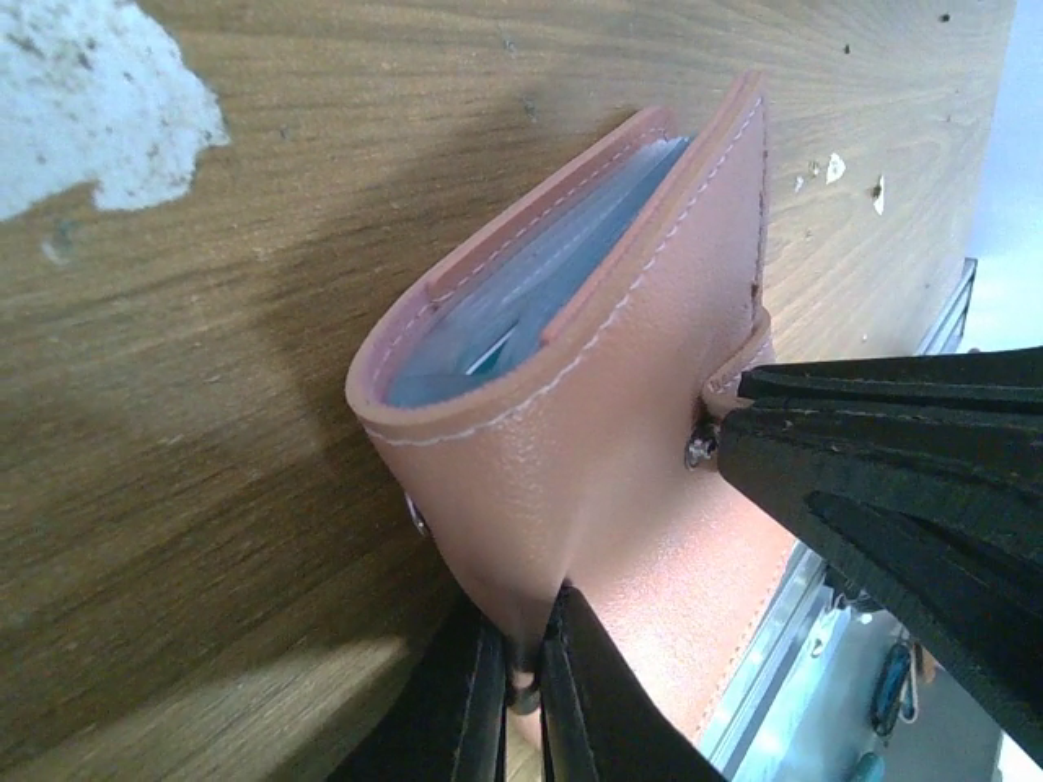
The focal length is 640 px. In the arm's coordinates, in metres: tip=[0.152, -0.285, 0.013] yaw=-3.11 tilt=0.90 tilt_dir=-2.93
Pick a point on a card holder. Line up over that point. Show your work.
Card holder: pixel (538, 448)
Where the gripper would land: (491, 610)
Gap right in the picture: about -0.015 m, ignoring height (the point only appears right of the landing spot because of the viewpoint)
Gap up in the picture: about 0.037 m
Picture right, in the arm's axes = (cos(yaw), sin(yaw)) = (cos(-3.11), sin(-3.11)) = (-1.000, -0.032)
Picture up, in the arm's axes = (-sin(yaw), cos(yaw)) = (0.032, -1.000)
Move = gap right * picture right + gap up * picture up = -0.015 * (-1.000, -0.032) + 0.037 * (0.032, -1.000) = (0.016, -0.037) m
New position = tip + move = (0.152, -0.285) + (0.016, -0.037) = (0.168, -0.322) m
Distance to move = sqrt(0.016^2 + (-0.037)^2) = 0.040 m
Lined up to begin with (within 0.02 m)? 0.040 >= 0.02, so no
